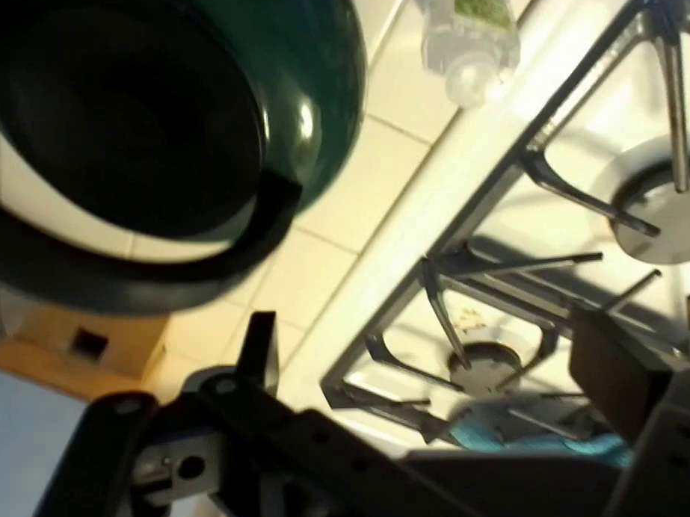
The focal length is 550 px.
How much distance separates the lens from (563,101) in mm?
339

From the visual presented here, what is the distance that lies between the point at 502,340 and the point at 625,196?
0.592ft

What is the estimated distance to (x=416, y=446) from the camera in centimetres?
65.5

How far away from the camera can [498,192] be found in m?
0.394

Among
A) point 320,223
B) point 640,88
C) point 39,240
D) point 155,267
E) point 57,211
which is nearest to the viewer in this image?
point 39,240

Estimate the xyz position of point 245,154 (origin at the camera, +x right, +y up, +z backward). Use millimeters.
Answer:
(-50, 52, -271)

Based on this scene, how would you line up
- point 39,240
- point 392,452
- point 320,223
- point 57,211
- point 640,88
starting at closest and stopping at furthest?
point 39,240, point 640,88, point 320,223, point 57,211, point 392,452

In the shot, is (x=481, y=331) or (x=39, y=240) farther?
(x=481, y=331)

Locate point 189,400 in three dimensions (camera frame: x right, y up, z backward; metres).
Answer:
(-0.033, -0.030, -0.115)

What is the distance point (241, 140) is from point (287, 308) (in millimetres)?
269

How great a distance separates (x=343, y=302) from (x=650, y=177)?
0.846 ft

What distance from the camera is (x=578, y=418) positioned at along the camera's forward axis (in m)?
0.558

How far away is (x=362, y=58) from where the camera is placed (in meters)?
0.288

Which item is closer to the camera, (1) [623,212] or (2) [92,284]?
(2) [92,284]

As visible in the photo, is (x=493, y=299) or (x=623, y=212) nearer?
(x=623, y=212)

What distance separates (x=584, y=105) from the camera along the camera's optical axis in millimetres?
366

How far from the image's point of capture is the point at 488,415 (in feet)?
1.885

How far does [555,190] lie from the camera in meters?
0.359

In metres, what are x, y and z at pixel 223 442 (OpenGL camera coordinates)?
(-0.025, -0.037, -0.110)

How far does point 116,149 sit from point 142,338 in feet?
0.731

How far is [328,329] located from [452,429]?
0.197 metres

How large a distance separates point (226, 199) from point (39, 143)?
101 millimetres

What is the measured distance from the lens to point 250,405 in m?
0.108
